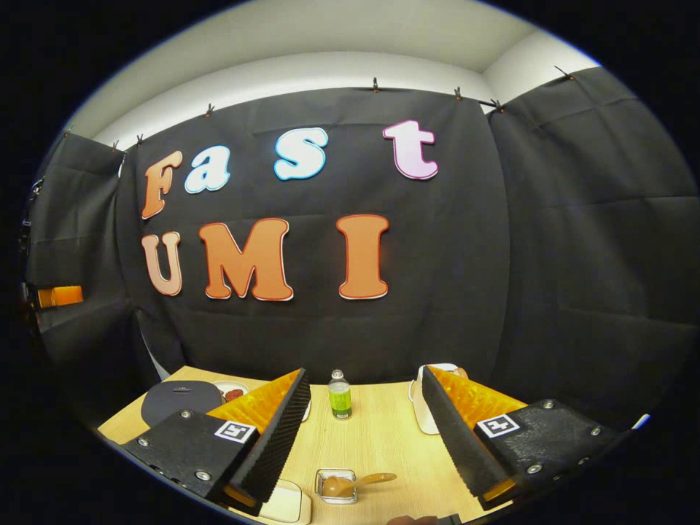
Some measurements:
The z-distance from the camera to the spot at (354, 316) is 78.0 centimeters.
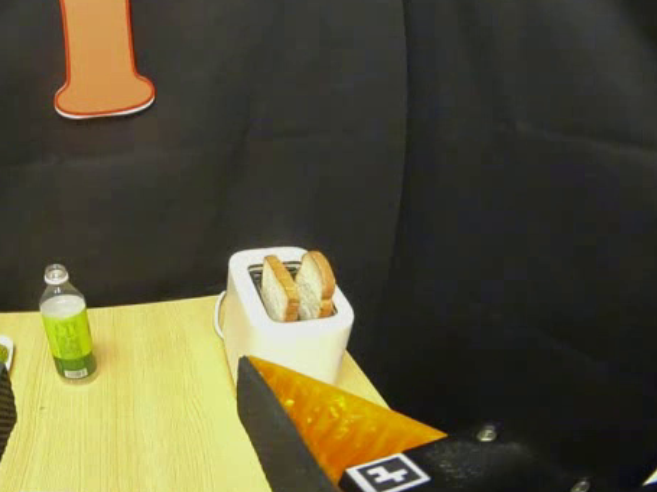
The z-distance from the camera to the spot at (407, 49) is 80.3 centimeters.
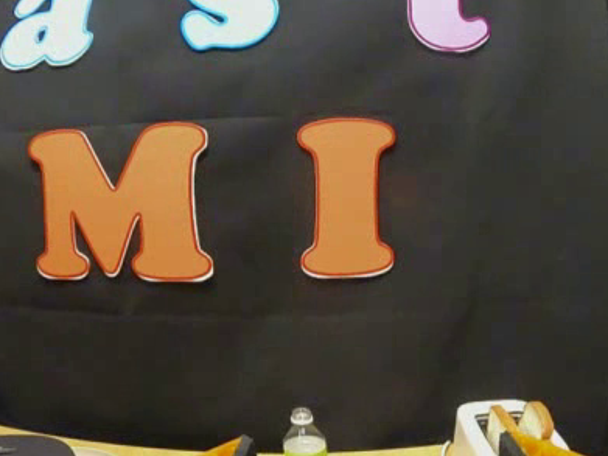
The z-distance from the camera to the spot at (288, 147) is 86.1 centimeters.
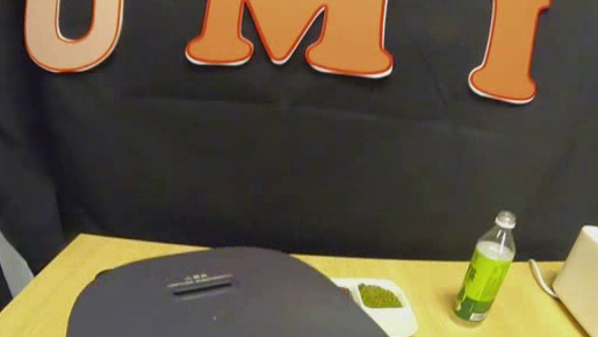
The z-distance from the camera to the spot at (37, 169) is 83.5 centimeters.
